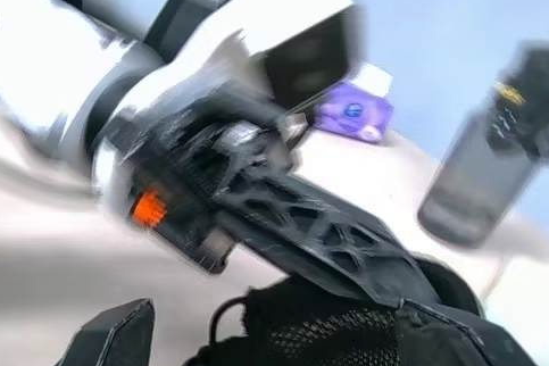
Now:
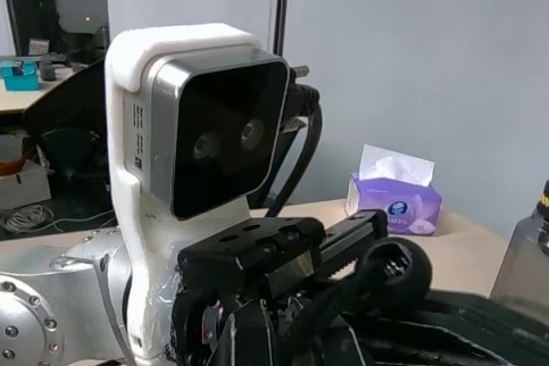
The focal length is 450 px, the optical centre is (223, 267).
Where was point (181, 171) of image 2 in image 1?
moved
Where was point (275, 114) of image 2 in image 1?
moved
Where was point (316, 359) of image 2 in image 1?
on the gripper
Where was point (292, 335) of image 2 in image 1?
on the gripper
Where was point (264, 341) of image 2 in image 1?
on the gripper
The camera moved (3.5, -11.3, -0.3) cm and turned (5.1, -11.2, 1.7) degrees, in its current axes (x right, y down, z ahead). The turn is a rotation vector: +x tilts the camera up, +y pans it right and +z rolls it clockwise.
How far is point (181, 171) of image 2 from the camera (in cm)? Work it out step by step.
Match in image 1: it moved, so can't triangulate
Depth by eye: about 11.7 cm
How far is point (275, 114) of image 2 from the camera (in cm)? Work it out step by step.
Match in image 1: it moved, so can't triangulate
Depth by eye: about 12.7 cm
